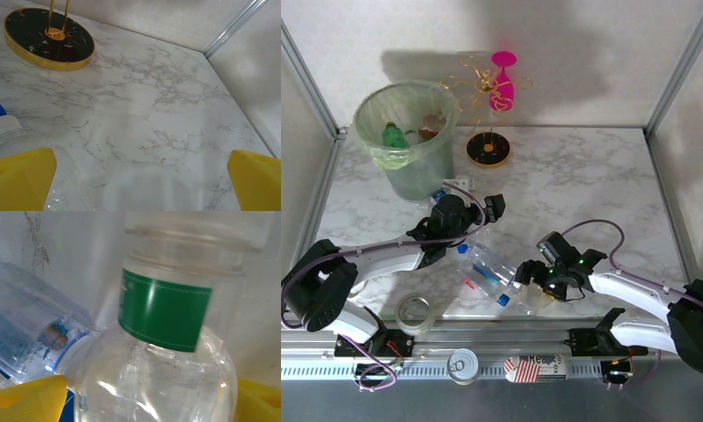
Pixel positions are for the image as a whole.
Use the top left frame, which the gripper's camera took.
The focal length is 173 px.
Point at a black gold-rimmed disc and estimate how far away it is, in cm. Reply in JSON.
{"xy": [48, 39], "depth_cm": 30.9}
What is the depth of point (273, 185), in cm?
6.4
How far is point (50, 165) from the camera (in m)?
0.09
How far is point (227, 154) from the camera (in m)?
0.41
